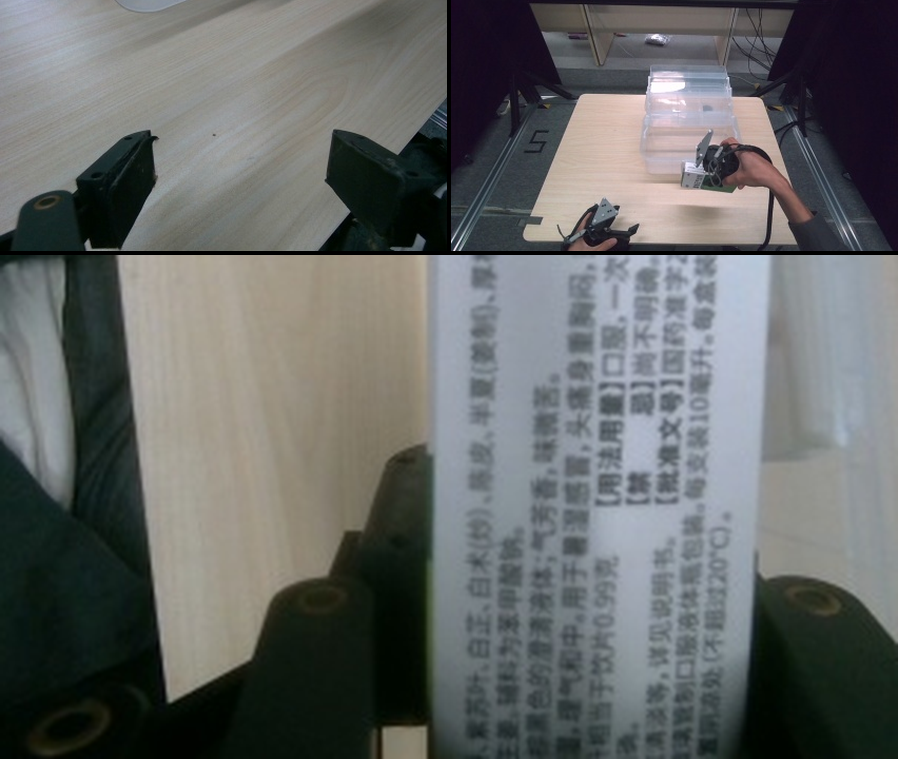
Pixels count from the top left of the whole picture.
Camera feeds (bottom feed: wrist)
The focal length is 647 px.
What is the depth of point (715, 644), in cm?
6.7
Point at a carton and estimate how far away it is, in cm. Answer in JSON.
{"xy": [603, 319], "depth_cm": 6.1}
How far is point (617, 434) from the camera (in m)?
0.06
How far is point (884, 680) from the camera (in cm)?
6.0
